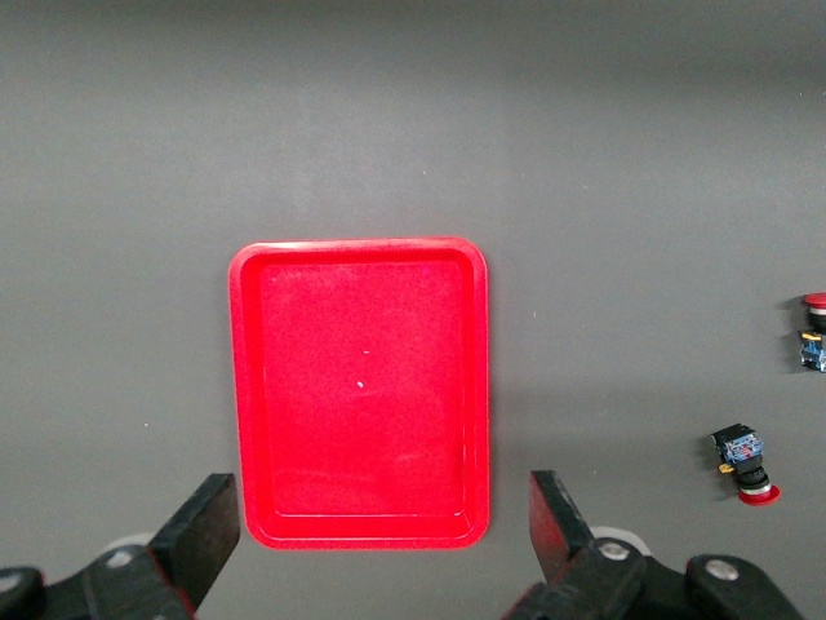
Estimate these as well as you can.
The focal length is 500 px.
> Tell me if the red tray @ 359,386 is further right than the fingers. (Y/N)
N.
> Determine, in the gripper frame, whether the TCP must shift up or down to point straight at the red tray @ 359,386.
Down.
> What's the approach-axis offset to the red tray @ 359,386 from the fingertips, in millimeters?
Roughly 381 mm.
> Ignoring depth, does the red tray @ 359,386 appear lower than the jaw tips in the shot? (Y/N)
N.
